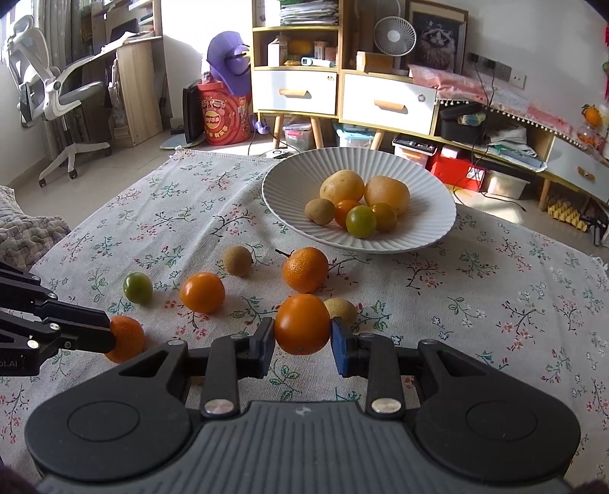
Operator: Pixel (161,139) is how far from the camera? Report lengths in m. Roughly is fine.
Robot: About 1.52 m.
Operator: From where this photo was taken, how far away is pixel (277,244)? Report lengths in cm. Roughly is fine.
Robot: Roughly 28 cm from the viewpoint.
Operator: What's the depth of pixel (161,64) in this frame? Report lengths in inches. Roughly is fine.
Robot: Estimated at 53 in.
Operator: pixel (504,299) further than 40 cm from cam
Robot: no
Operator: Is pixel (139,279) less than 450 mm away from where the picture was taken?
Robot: yes
